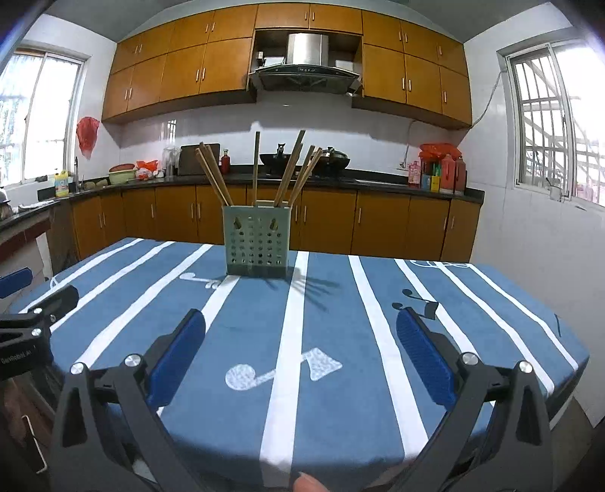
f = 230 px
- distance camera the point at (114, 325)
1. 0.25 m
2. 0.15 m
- 1
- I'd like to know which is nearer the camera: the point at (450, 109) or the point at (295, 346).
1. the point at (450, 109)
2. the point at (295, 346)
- 2
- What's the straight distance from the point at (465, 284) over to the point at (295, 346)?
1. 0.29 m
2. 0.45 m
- 2
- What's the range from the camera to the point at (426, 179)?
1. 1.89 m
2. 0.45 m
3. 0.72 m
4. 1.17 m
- 1
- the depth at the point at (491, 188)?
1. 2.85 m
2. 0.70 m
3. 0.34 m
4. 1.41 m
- 4
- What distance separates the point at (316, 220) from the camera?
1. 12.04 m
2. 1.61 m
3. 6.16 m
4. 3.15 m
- 2
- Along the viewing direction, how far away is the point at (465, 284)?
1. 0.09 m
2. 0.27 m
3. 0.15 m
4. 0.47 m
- 4
